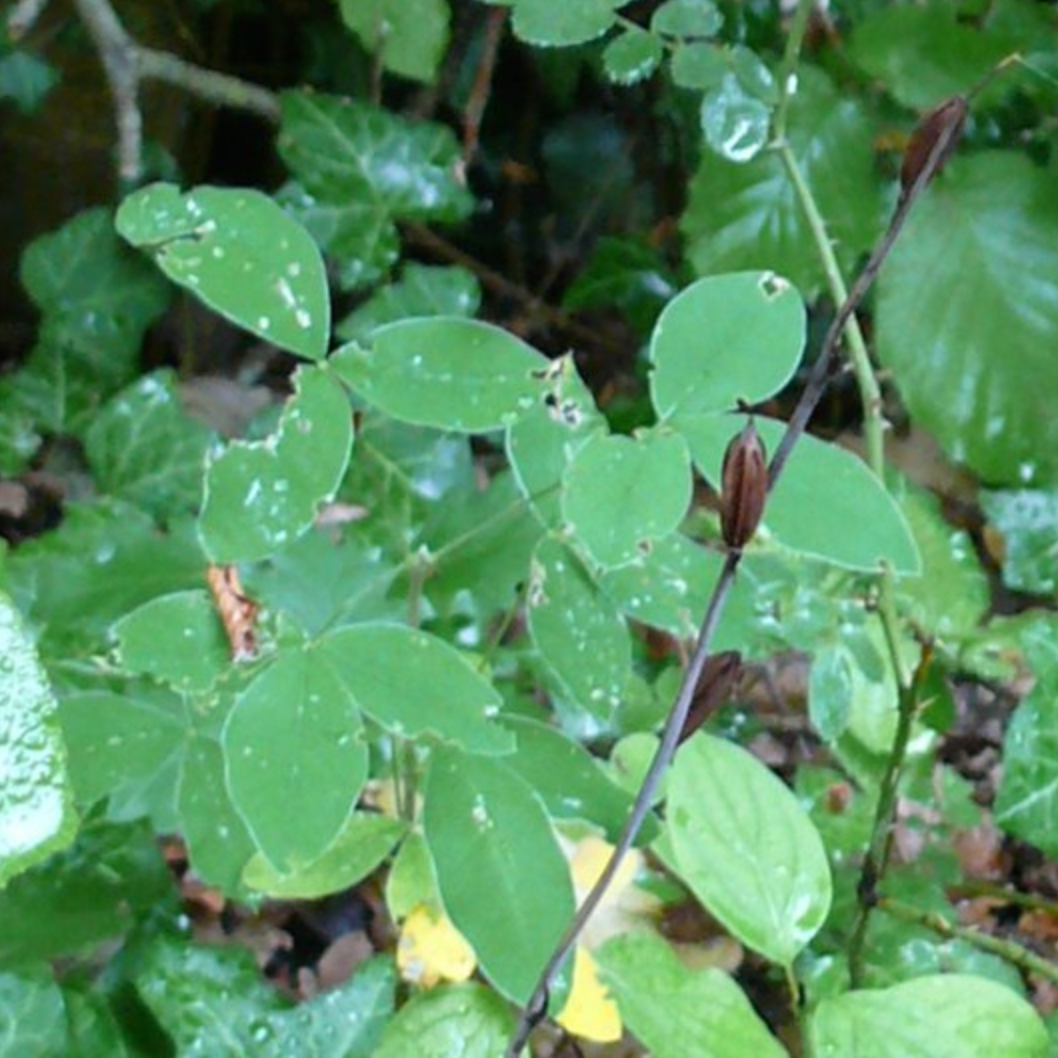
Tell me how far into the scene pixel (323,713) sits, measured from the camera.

37.9 centimeters

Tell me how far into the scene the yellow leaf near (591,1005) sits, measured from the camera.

42.8 centimeters

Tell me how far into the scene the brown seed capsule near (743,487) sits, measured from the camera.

32.7 centimeters

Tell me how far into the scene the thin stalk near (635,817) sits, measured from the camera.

34.4 centimeters

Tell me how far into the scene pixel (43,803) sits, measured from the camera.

31.4 centimeters

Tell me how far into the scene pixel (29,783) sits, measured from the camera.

31.3 centimeters

